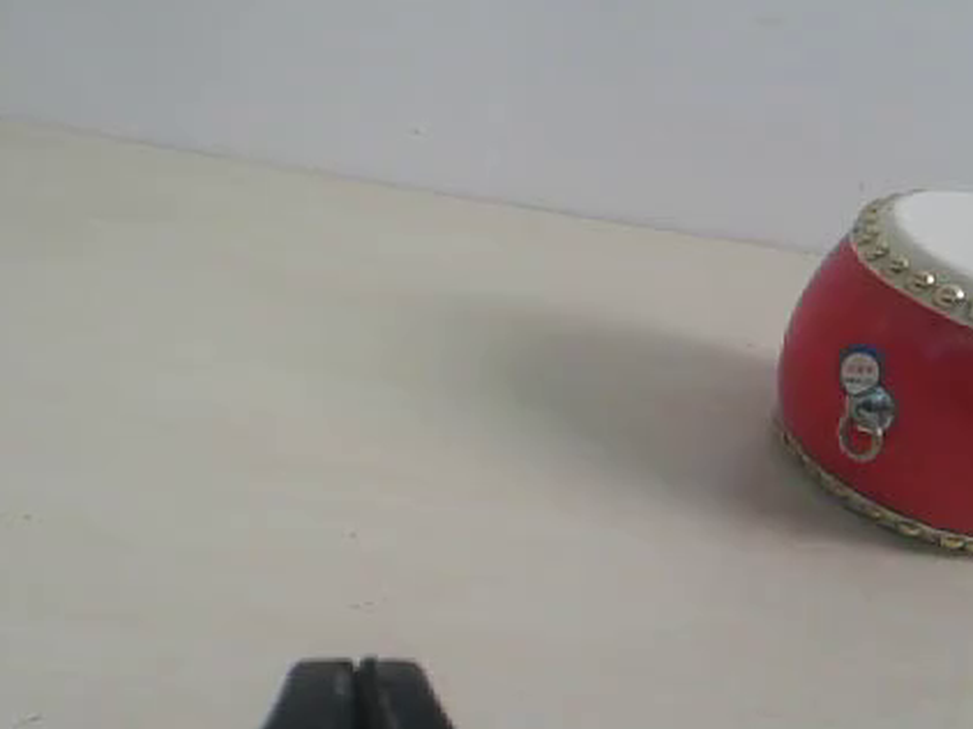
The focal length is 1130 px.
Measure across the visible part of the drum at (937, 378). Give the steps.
Actual size ≈ 13.9 cm
Opposite edges: (937, 192), (937, 543)
Size in the image = 543 - 192 = 351 px
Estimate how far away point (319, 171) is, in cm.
66.0
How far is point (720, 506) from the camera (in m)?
0.45
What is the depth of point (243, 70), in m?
0.63
